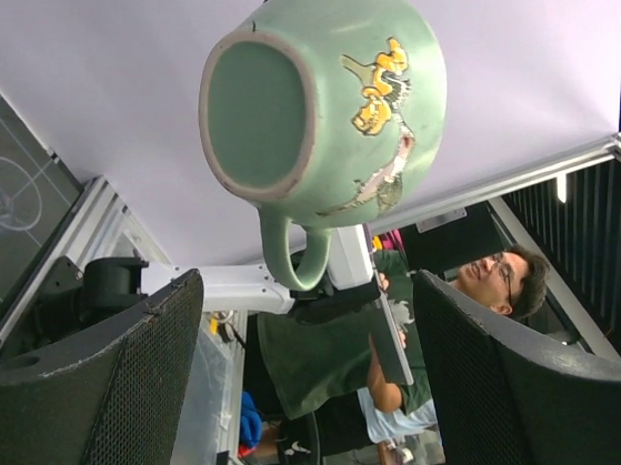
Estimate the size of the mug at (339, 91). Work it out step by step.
Real size ≈ 9.0 cm
Opposite edges: (236, 195), (418, 13)
Size in the image = √((418 - 236)² + (195 - 13)²) = 257 px
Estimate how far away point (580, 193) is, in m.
3.695
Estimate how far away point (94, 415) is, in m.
0.075
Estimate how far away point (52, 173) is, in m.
0.671
